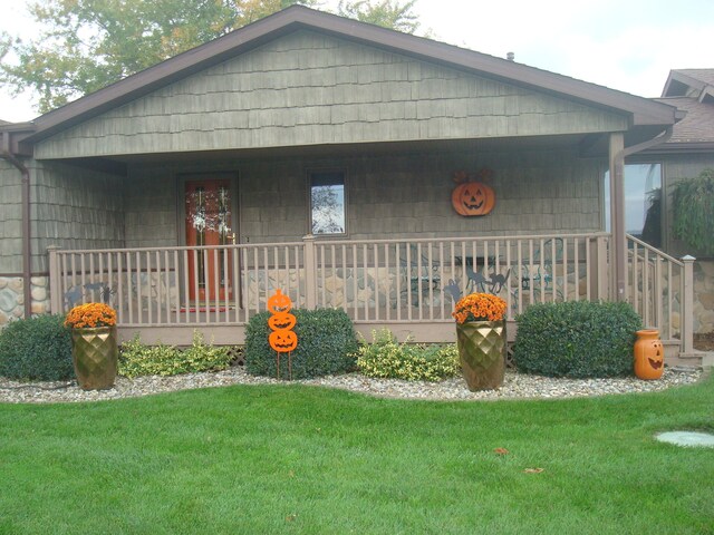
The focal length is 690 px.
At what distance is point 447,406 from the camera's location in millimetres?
6129

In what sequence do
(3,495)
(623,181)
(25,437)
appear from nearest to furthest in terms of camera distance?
(3,495)
(25,437)
(623,181)

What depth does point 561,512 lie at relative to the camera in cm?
374

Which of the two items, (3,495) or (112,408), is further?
(112,408)

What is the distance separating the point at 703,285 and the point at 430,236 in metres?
4.00

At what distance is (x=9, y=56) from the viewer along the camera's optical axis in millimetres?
25359

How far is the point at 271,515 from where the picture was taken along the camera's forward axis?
3746mm

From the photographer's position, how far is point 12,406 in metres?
6.71

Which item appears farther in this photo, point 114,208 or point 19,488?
point 114,208

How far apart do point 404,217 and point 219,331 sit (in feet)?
10.7

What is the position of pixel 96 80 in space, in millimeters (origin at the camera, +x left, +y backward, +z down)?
(8988, -23750, -6447)

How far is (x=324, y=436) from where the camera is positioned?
207 inches

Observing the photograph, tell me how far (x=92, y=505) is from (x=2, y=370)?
4868 mm

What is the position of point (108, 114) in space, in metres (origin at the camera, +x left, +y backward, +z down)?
(3.10, -8.59, -1.92)

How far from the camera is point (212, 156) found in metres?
9.98

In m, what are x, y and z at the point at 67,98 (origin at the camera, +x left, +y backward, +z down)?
(10.19, -24.22, -5.95)

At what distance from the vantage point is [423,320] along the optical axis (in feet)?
26.2

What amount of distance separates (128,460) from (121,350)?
398 cm

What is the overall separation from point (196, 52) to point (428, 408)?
506cm

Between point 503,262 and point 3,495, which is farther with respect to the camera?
point 503,262

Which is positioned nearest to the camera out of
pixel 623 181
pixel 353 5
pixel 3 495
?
pixel 3 495

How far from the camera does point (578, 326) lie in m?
7.03

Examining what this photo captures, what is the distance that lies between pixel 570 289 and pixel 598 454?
4848mm
